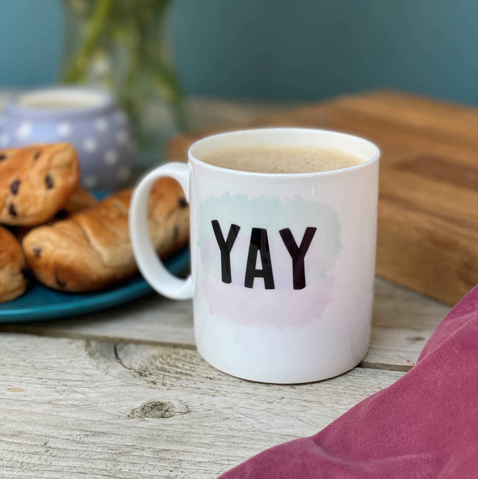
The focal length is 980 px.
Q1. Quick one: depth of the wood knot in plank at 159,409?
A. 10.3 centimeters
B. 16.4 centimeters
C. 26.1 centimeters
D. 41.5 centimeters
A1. D

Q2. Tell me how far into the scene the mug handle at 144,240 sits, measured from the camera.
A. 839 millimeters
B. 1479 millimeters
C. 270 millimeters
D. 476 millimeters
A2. D

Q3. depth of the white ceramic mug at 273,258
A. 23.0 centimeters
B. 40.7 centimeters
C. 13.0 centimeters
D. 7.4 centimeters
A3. B

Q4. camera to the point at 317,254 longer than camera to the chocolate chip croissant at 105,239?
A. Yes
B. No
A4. B

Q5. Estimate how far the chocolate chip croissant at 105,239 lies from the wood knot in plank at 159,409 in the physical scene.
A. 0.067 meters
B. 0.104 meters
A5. B

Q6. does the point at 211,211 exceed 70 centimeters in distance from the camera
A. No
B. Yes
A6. A

